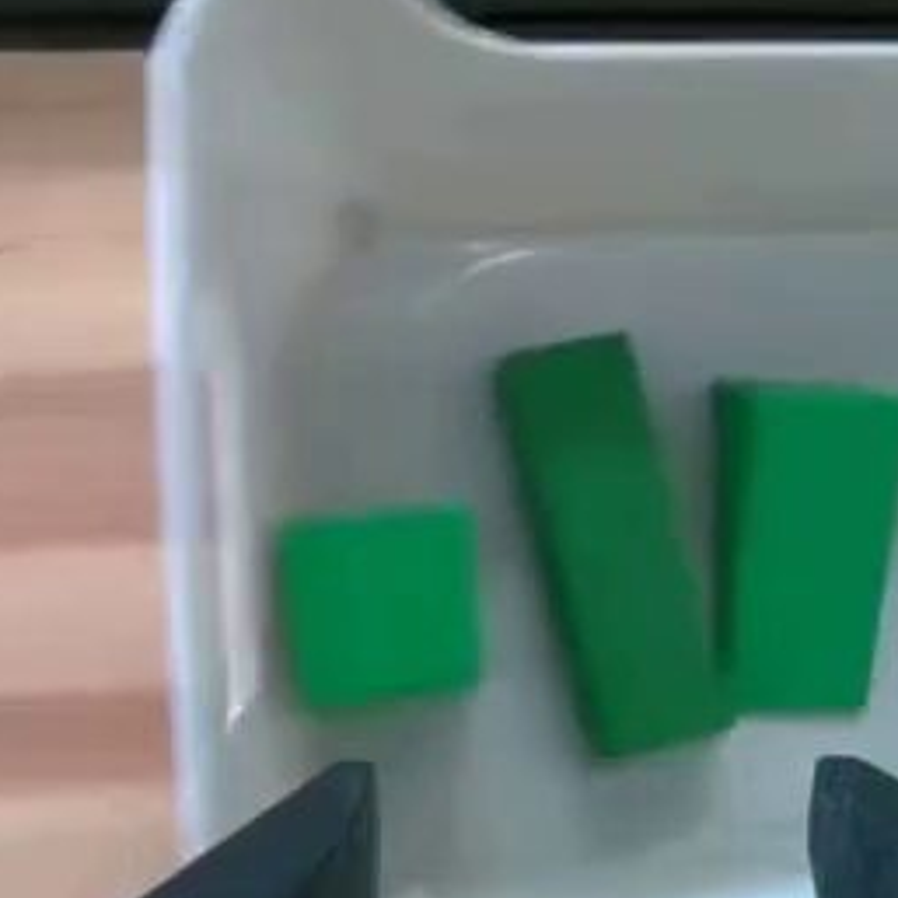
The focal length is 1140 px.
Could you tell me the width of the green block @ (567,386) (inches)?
Roughly 1.0 inches
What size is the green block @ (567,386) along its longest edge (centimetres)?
Roughly 7.6 centimetres
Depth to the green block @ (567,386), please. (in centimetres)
Roughly 20.9 centimetres
